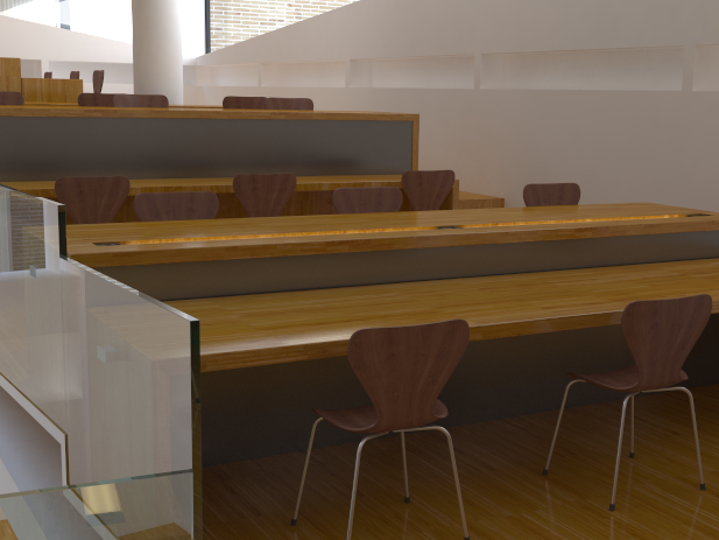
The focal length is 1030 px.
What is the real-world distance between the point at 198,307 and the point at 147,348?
2.41 feet

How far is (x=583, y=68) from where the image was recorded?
7.05 meters

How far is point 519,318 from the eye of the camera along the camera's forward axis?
11.0 ft

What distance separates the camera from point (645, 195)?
627 cm

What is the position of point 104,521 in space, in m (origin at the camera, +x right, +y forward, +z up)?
(-0.60, 2.48, -0.60)

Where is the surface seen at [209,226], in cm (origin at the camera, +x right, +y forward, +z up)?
(-60, 416, 17)

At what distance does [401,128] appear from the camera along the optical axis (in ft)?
23.4

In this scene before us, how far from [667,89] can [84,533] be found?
16.3 ft

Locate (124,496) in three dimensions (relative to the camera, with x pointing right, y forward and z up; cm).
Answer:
(-56, 248, -54)

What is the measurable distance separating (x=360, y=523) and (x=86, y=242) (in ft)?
4.55

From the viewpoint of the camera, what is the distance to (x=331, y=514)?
3.28 m

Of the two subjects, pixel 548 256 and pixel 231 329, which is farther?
pixel 548 256

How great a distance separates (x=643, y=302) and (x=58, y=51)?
430 inches

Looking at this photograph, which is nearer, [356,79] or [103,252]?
[103,252]

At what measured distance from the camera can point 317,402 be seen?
3.86 m

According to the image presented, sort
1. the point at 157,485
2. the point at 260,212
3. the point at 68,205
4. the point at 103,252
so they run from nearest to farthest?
the point at 157,485 → the point at 103,252 → the point at 68,205 → the point at 260,212

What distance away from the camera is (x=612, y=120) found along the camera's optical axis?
6.50 meters

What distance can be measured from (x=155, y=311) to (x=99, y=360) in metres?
0.53

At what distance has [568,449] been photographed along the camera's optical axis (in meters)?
3.90

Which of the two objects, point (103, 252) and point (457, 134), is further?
point (457, 134)

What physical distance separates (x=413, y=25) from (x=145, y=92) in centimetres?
242

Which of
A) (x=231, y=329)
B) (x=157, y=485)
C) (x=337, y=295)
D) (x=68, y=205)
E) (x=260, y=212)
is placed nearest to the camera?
(x=157, y=485)

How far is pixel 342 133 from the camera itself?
6.92m
